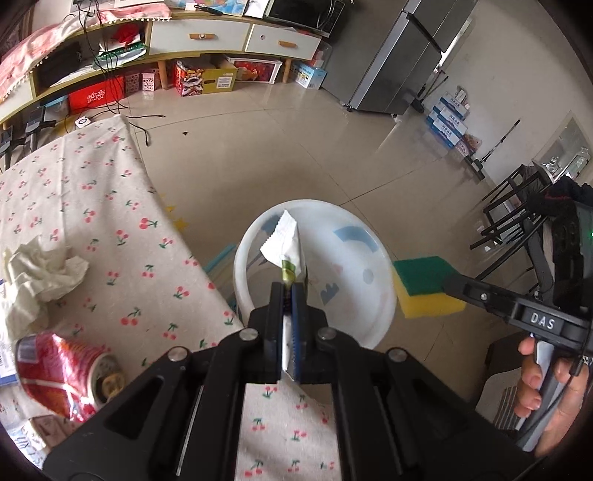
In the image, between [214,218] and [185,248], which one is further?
[214,218]

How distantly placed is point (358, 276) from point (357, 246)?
4.4 centimetres

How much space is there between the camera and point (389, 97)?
1325 millimetres

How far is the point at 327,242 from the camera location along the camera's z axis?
0.325 m

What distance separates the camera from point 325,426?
0.136m

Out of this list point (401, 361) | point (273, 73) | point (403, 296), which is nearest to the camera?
point (401, 361)

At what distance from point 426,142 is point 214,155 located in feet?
6.218

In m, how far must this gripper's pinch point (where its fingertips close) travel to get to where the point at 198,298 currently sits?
0.082

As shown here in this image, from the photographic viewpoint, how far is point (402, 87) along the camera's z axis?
1.289 metres

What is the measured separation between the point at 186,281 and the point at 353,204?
71.5 cm

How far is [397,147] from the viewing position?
1277 millimetres

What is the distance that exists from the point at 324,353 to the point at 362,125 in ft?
4.760

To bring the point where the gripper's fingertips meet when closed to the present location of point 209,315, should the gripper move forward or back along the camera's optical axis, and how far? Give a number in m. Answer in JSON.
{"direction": "forward", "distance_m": 0.034}

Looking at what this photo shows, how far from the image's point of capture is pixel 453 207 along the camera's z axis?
116.8cm

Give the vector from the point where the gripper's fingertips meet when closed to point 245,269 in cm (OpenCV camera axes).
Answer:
(-3.8, -0.1, 7.5)

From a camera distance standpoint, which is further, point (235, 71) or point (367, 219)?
point (235, 71)

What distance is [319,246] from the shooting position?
33.9 centimetres

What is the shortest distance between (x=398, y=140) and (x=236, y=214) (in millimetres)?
1336

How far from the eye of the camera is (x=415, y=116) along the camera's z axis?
2161 millimetres

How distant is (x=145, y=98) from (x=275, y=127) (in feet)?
2.079

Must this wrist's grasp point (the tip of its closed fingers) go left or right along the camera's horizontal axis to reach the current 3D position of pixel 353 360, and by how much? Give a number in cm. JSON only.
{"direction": "right", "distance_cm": 2.0}

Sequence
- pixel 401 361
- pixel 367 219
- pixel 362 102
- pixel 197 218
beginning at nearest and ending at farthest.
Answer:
1. pixel 401 361
2. pixel 197 218
3. pixel 367 219
4. pixel 362 102

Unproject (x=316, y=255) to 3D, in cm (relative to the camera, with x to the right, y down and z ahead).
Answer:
(4.7, 3.6, 35.8)

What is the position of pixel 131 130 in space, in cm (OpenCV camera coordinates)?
(-57.7, -38.2, 63.8)

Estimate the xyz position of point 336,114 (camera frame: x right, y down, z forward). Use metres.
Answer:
(0.296, -0.706, 1.205)

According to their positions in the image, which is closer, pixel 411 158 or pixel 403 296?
pixel 403 296

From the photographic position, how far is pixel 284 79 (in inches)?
47.79
